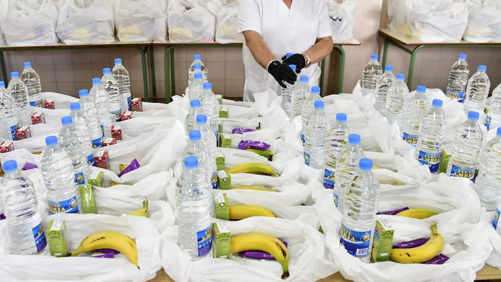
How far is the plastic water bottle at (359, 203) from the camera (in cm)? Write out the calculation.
Endpoints: (367, 157), (354, 257)
Physical size ≈ 32.4 cm
Apparent size = √((367 − 354)² + (257 − 157)²) = 101 px
Focal length ≈ 400 px
Distance = focal length × physical size ÷ apparent size = 400 × 32.4 ÷ 101 = 128.3 cm
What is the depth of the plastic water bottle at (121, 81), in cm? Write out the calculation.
Endpoints: (116, 58), (130, 109)
Physical size ≈ 35.8 cm
Apparent size = √((130 − 116)² + (109 − 58)²) = 53 px
Distance = focal length × physical size ÷ apparent size = 400 × 35.8 ÷ 53 = 270.2 cm
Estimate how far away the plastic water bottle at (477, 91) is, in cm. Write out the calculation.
Endpoints: (482, 65), (473, 111)
Physical size ≈ 28.0 cm
Apparent size = √((482 − 473)² + (111 − 65)²) = 47 px
Distance = focal length × physical size ÷ apparent size = 400 × 28.0 ÷ 47 = 238.3 cm
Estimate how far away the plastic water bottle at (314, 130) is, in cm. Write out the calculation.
Endpoints: (320, 100), (311, 167)
Physical size ≈ 30.7 cm
Apparent size = √((320 − 311)² + (167 − 100)²) = 68 px
Distance = focal length × physical size ÷ apparent size = 400 × 30.7 ÷ 68 = 180.6 cm
